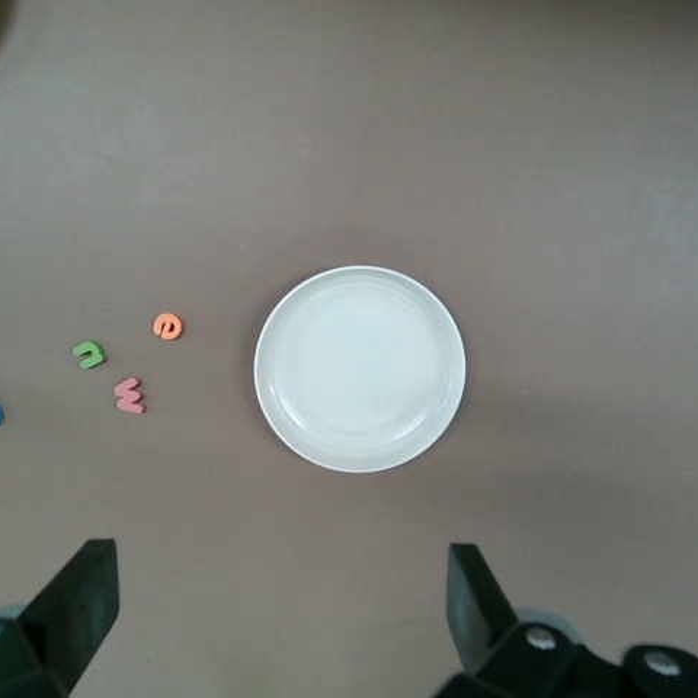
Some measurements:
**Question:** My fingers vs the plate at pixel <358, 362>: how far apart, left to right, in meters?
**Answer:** 0.05 m to the right, roughly.

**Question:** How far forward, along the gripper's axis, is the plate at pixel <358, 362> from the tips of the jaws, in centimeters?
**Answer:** Looks like 39 cm.

